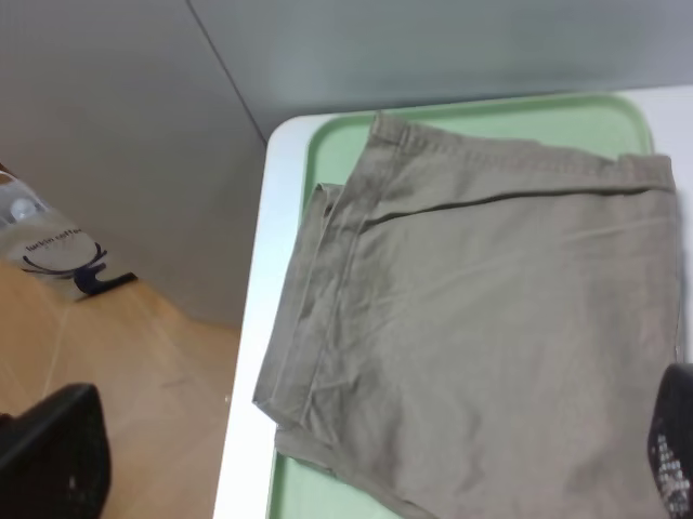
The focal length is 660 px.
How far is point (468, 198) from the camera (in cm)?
43.5
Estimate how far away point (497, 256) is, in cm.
41.6
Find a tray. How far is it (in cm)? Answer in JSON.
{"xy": [520, 121], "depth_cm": 52.1}
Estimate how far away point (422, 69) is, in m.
0.510
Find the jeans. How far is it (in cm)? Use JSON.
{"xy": [476, 325], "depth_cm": 40.0}
